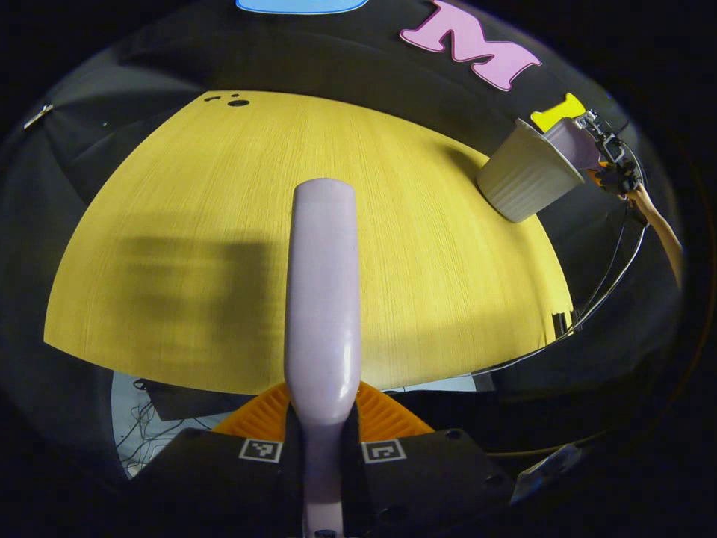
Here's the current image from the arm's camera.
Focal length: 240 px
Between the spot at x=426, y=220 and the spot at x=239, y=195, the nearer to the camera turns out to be the spot at x=239, y=195.
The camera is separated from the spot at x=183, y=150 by 26.5 cm.
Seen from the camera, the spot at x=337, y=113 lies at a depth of 46.4 cm.
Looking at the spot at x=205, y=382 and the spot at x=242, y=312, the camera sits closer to the spot at x=205, y=382.
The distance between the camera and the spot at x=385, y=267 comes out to 30.1 cm.
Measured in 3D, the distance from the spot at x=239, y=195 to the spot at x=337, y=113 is 38.9 cm.
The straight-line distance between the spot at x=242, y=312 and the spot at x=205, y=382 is 8.6 cm.
